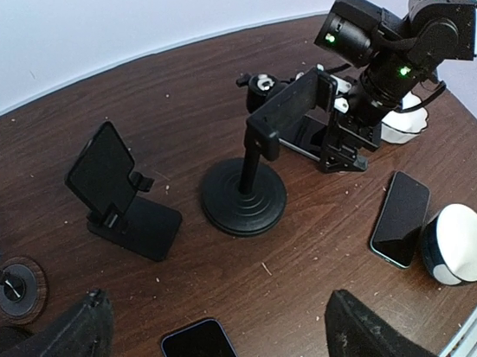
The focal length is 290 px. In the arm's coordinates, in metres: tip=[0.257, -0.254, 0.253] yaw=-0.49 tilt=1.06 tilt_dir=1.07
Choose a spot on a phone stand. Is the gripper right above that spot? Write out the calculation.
Phone stand: pixel (140, 225)
Going straight down, the gripper lands at: (213, 332)
Offset right in the picture ≈ -0.093 m
Offset up in the picture ≈ 0.128 m
Picture right, in the arm's axes = (cos(yaw), sin(yaw)) = (cos(-0.49), sin(-0.49)) = (0.882, -0.471)
Picture up, in the arm's axes = (-sin(yaw), cos(yaw)) = (0.471, 0.882)
Move = offset right × picture right + offset up × picture up = -0.093 × (0.882, -0.471) + 0.128 × (0.471, 0.882) = (-0.022, 0.157) m
Target = tip + move = (0.257, -0.254) + (-0.022, 0.157) = (0.235, -0.097) m
Distance to move = √((-0.022)² + 0.157²) = 0.159 m
Lined up (within 0.02 m)? 0.159 ≥ 0.02, so no
